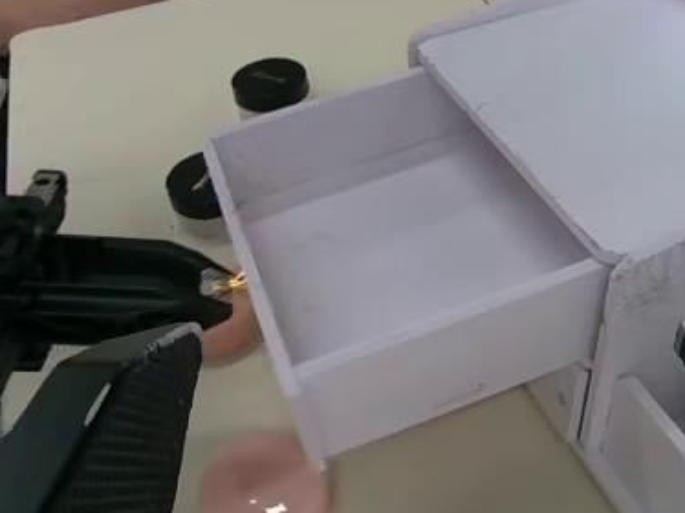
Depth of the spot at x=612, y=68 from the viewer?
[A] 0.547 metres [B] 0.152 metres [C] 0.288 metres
C

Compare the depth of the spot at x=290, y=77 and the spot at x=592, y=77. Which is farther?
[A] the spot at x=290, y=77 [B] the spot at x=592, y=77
A

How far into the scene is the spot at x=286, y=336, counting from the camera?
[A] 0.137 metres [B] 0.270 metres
B

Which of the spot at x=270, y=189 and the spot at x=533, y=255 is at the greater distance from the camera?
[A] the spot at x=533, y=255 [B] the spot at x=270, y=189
B

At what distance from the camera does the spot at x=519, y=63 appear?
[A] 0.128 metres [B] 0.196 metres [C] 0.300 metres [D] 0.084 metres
C

